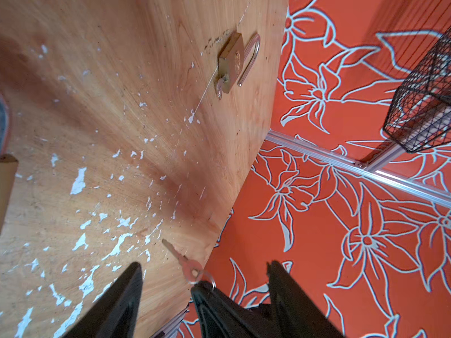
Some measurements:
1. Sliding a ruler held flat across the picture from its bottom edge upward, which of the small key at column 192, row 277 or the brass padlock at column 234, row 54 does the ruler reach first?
the small key
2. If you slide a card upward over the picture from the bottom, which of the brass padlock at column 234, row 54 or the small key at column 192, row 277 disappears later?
the brass padlock
